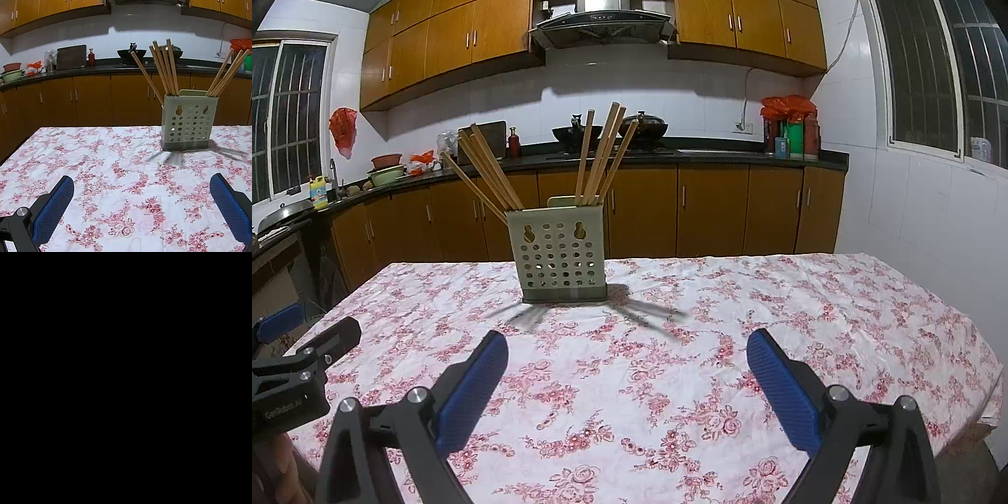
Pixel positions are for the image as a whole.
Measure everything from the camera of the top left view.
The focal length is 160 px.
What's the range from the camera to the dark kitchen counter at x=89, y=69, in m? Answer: About 1.596 m from the camera.
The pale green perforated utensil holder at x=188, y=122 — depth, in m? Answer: Approximately 0.369 m.
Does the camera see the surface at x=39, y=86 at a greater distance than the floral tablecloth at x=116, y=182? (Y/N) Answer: Y
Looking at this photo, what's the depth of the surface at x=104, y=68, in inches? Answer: Approximately 62.2 in.
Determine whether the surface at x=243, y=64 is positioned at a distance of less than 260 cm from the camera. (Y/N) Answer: Y
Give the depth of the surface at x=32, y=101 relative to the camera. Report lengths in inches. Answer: Depth: 62.9 in.
